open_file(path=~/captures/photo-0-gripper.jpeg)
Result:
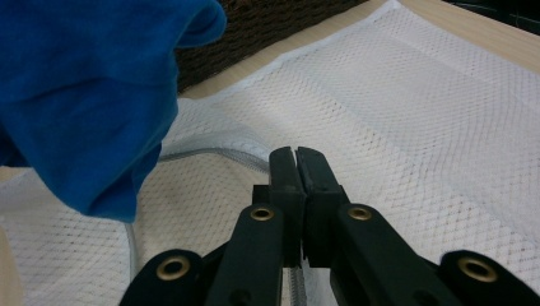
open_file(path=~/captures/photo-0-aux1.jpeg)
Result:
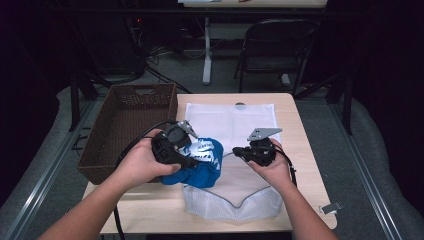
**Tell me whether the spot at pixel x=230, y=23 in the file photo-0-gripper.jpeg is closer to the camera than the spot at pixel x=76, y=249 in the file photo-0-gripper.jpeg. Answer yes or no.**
no

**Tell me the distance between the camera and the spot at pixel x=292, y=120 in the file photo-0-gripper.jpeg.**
~10.8 inches

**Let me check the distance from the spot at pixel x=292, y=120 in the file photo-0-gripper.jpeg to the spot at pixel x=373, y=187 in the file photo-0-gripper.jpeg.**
~3.9 inches

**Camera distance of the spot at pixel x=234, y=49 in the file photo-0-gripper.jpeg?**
~12.7 inches

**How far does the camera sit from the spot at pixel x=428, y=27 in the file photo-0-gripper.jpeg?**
~13.5 inches

